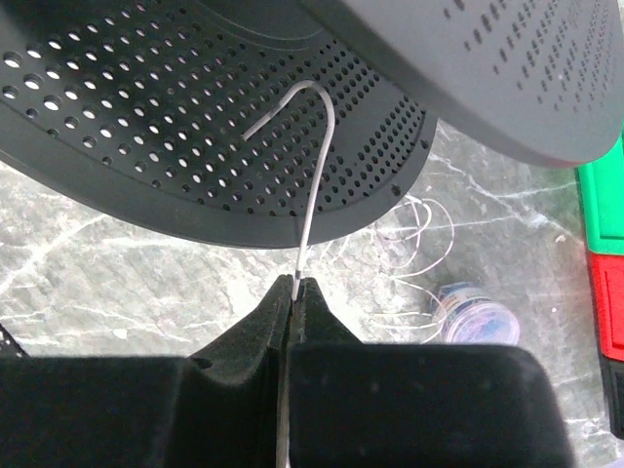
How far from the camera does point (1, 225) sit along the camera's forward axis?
0.975 feet

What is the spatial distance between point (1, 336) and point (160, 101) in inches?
13.07

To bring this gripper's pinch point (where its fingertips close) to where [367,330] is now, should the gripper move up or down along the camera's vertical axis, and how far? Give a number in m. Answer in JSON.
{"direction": "down", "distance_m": 0.068}

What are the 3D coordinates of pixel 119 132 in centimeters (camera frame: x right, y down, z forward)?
(-3.9, -2.1, 8.6)

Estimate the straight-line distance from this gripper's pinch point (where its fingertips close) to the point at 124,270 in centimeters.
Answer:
22.3

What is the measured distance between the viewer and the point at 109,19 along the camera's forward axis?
0.297 feet

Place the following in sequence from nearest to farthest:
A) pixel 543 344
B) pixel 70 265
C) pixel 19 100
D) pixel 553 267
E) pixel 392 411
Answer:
1. pixel 392 411
2. pixel 19 100
3. pixel 70 265
4. pixel 553 267
5. pixel 543 344

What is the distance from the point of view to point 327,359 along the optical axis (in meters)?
0.034

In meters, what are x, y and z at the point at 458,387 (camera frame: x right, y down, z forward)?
(0.011, 0.012, 0.032)

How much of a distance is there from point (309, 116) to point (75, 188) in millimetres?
68

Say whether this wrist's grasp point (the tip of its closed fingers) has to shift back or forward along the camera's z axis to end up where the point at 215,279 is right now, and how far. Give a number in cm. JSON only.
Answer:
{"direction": "forward", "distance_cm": 18.9}

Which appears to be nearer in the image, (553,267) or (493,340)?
(493,340)

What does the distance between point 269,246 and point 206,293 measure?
0.252 metres

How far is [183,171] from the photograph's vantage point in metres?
0.093

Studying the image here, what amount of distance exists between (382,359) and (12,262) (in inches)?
13.98

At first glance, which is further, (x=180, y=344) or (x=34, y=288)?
(x=180, y=344)

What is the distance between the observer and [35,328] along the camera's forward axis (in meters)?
0.330

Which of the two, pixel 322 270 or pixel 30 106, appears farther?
pixel 322 270

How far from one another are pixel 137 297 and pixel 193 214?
27.1cm

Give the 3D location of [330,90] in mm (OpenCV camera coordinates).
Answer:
(6, -45, 132)

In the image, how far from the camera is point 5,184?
0.943 ft

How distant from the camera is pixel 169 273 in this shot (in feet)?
1.084

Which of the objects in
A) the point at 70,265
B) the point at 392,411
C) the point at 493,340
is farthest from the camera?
the point at 493,340

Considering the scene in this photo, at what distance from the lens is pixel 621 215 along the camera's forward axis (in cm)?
32.4

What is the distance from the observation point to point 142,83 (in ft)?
0.302

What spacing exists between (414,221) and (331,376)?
326 millimetres

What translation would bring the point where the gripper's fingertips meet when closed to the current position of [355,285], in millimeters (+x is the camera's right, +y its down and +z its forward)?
(42, 26, 211)
